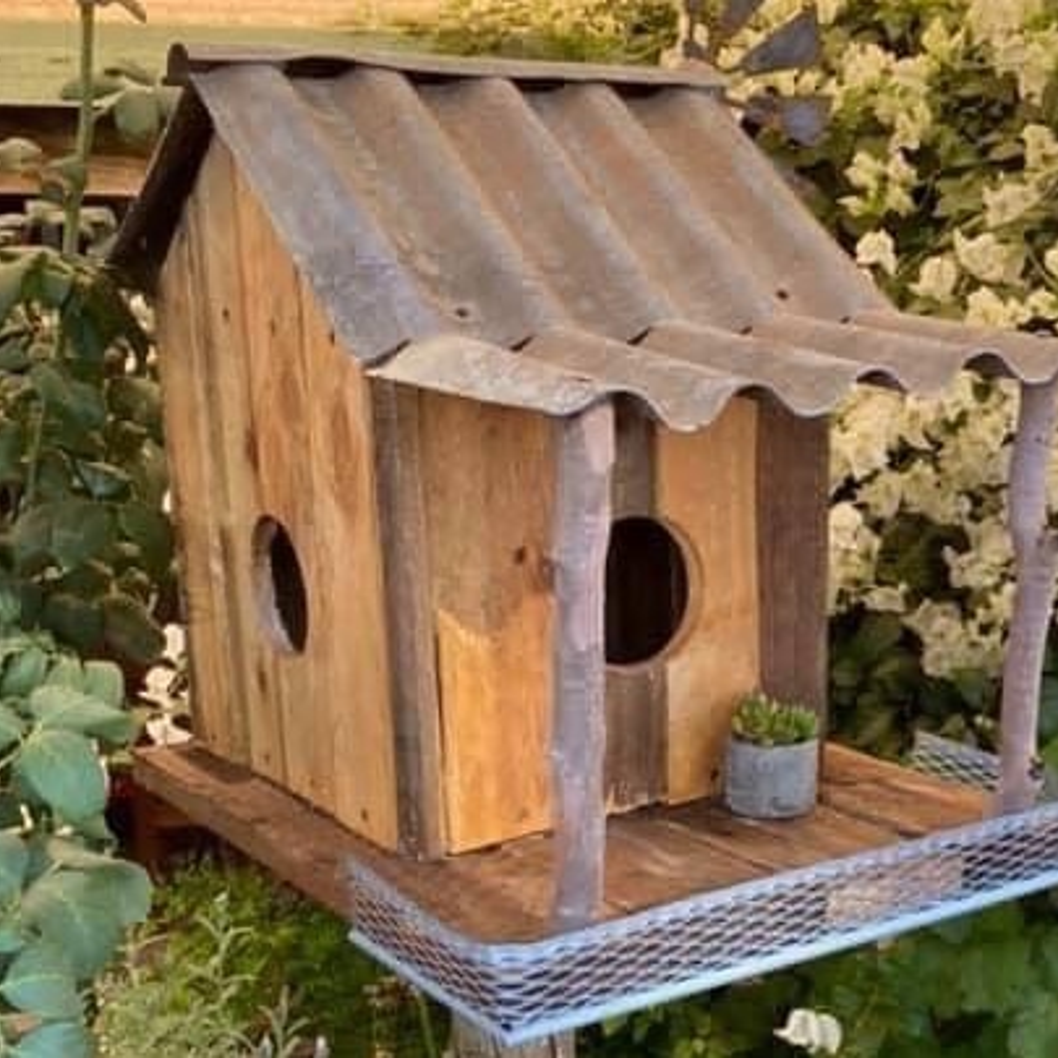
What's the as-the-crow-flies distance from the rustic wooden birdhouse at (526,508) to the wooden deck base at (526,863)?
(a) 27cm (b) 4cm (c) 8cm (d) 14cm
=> (d)
